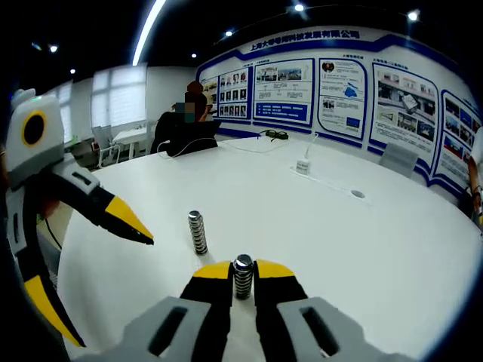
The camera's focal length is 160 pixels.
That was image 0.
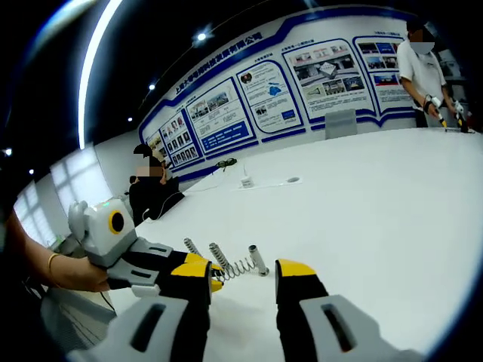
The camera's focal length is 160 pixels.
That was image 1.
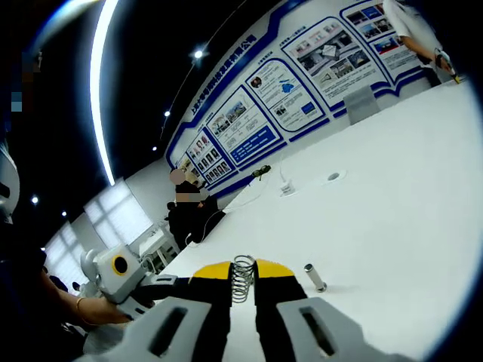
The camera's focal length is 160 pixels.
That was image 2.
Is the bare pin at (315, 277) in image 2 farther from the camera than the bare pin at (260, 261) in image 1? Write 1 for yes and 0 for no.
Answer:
0
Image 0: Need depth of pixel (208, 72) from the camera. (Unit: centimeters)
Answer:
333.3
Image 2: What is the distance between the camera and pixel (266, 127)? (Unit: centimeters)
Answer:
232.9
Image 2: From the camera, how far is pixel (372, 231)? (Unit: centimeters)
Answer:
18.6
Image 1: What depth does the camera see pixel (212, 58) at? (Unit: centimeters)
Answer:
195.6
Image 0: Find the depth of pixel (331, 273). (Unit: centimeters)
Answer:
14.6
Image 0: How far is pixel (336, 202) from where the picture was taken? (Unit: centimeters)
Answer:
29.3
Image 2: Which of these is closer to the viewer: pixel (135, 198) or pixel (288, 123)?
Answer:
pixel (288, 123)
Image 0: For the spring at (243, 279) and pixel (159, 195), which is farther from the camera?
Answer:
pixel (159, 195)
